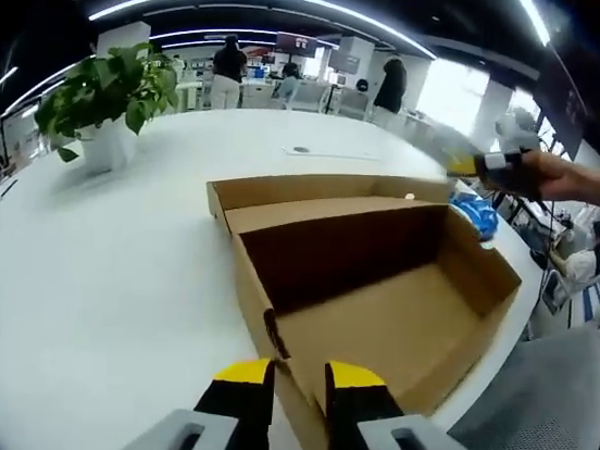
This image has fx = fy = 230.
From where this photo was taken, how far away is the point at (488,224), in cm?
Approx. 39.5 cm
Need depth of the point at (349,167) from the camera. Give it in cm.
Approx. 52.6 cm
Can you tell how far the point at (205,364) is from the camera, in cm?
Approx. 15.2 cm
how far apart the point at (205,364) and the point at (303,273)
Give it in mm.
Approx. 119 mm
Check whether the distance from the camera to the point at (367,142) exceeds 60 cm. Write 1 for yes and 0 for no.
1
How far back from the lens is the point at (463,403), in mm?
Approx. 137 mm
